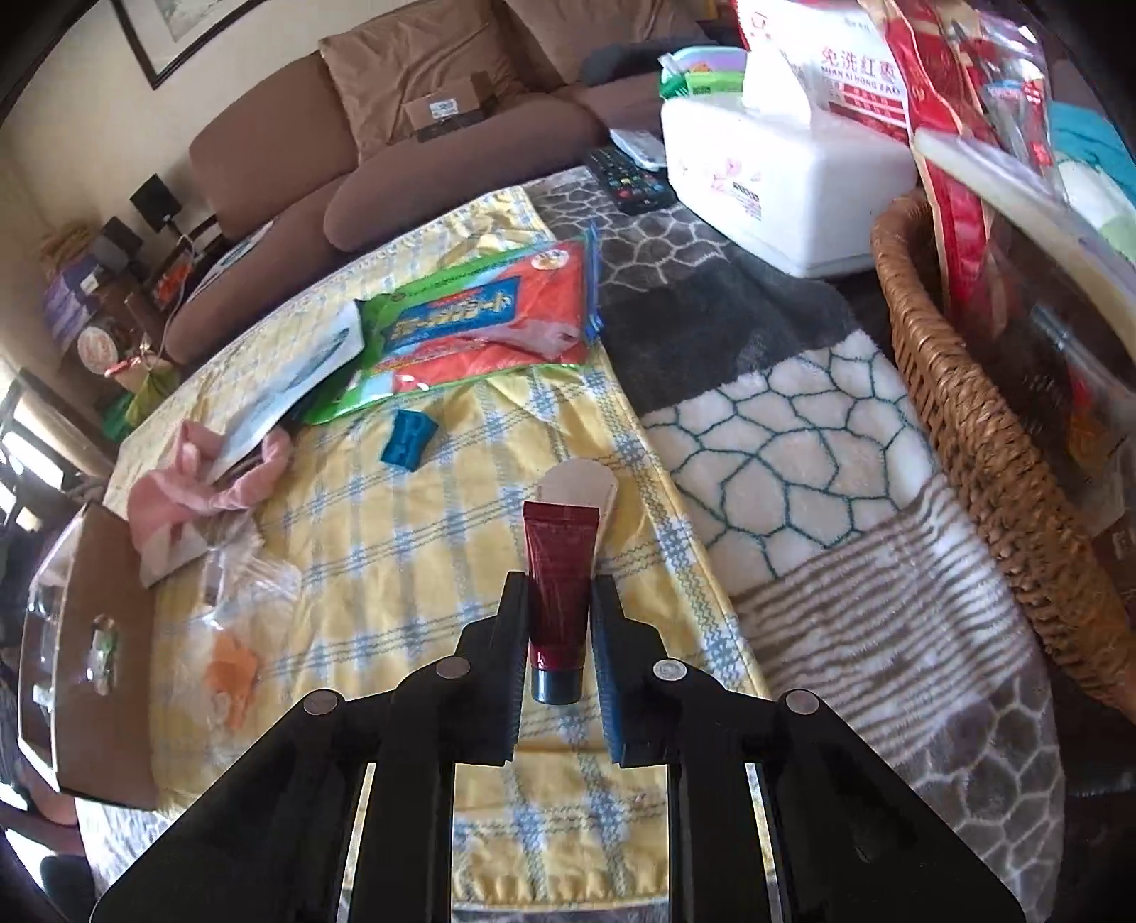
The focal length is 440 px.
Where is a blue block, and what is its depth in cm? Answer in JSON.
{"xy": [407, 441], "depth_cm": 22.8}
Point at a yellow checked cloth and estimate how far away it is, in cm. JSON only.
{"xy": [397, 539], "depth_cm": 20.3}
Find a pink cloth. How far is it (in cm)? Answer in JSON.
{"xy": [205, 483], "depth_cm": 24.5}
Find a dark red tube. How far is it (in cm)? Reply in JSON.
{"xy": [561, 562], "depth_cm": 12.0}
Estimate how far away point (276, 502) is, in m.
0.244
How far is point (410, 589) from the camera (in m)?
0.185
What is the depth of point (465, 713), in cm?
7.0
